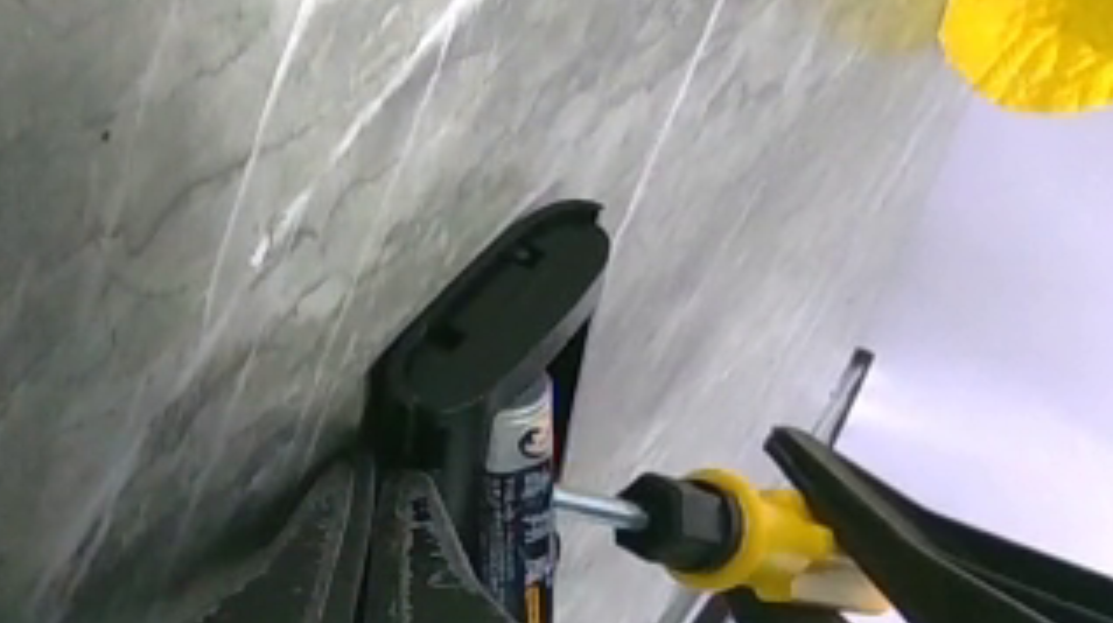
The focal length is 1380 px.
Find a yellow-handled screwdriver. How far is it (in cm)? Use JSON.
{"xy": [726, 533], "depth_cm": 21.2}
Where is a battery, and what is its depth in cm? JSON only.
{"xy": [523, 442], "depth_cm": 15.6}
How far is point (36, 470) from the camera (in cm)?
9.8
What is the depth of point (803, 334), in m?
0.45
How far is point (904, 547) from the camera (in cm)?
22.2
